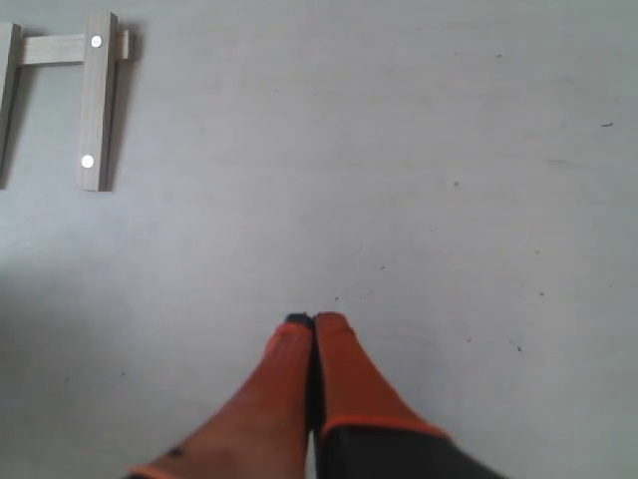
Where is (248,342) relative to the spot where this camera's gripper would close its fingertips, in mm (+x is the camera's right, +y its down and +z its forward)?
(-39, 40, 162)

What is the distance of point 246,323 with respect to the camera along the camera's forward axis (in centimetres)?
28.3

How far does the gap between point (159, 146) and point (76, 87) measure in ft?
0.247

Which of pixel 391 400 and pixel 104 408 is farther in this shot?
pixel 104 408

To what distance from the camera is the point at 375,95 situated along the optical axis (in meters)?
0.277

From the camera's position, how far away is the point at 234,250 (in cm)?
29.0

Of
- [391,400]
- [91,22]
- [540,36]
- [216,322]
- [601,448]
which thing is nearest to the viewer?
[391,400]

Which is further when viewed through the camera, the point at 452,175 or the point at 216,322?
the point at 216,322

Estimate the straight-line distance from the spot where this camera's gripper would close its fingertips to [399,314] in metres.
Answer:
0.150

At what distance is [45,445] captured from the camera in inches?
12.17

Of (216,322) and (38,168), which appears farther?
(38,168)

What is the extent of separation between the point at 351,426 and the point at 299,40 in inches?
10.24

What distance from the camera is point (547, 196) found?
248 millimetres

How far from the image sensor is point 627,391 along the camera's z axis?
0.231 metres

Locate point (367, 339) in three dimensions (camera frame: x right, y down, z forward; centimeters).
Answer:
(2.7, 6.5, 26.5)

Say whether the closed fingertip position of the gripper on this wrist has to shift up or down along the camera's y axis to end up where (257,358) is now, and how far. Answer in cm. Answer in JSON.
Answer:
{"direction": "down", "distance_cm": 4.8}

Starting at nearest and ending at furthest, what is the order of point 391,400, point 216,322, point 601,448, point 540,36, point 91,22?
point 391,400
point 601,448
point 540,36
point 216,322
point 91,22

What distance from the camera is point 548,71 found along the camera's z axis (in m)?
0.254

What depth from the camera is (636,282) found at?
23.5 centimetres

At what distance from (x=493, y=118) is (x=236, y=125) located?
14.7cm

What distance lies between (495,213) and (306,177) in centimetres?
10.5

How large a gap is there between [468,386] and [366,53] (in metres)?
0.188

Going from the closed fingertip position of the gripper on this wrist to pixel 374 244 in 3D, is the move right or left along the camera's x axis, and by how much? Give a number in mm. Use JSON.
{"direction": "right", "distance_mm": 32}

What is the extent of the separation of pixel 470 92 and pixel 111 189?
8.83 inches

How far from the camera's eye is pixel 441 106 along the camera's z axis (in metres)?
0.267

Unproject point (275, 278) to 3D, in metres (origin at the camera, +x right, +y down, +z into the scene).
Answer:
(-0.024, 0.035, 0.282)

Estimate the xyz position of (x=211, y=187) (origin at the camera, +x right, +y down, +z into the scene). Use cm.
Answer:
(-6.4, -1.9, 29.8)
